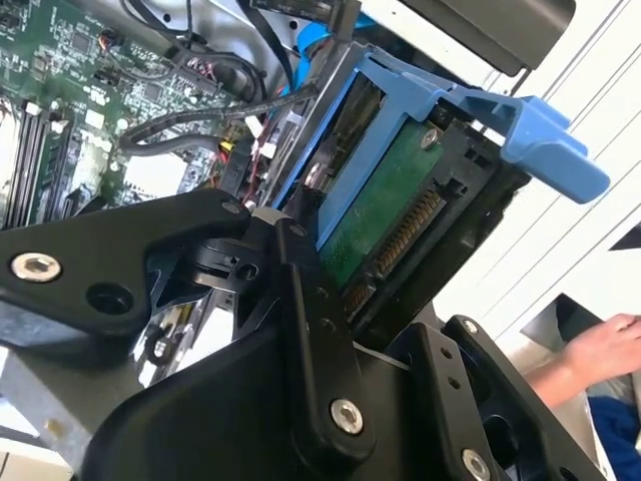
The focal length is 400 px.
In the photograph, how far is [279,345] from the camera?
82mm

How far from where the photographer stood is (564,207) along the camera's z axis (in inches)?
15.34

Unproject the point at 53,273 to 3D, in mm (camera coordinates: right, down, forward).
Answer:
(-44, 6, 65)

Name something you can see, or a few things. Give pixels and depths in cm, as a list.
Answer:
- disk [392,210]: 10.7 cm

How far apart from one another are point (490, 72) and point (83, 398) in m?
0.18

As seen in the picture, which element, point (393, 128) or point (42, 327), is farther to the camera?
point (393, 128)

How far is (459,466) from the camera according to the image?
67 millimetres

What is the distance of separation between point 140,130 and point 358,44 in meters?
0.11

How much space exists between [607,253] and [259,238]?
21.83 inches

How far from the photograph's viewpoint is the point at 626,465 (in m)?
0.65

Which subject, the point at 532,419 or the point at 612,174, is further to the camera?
the point at 612,174

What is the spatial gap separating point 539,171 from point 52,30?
357mm

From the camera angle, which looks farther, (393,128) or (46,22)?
(46,22)

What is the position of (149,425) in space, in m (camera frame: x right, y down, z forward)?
(-0.024, 0.027, 0.056)

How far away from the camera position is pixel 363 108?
0.16 metres

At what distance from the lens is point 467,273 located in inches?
17.09

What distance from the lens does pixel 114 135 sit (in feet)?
1.10

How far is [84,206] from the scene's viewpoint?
1.084 ft
